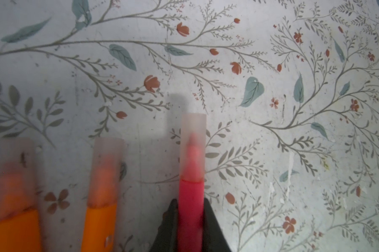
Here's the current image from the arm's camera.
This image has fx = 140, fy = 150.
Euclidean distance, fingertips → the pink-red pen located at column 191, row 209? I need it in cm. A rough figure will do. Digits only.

2

